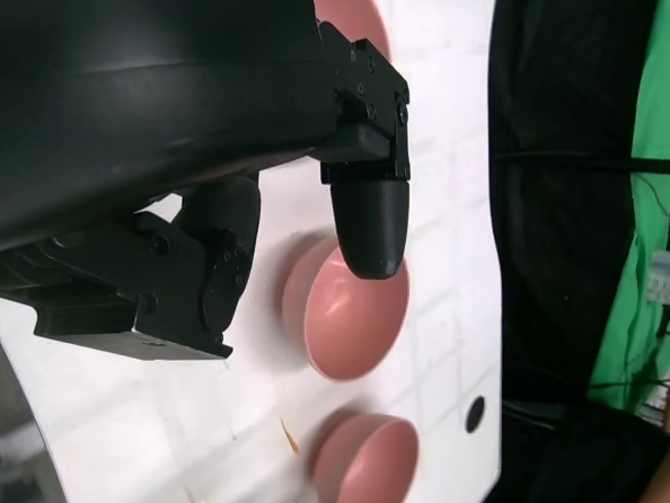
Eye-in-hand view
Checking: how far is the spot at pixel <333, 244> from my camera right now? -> 0.324 m
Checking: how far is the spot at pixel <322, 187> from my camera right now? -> 0.370 m
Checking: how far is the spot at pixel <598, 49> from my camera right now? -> 0.722 m
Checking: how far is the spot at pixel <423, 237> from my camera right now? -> 0.482 m
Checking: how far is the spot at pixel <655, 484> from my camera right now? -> 0.723 m
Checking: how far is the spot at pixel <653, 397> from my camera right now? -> 1.084 m
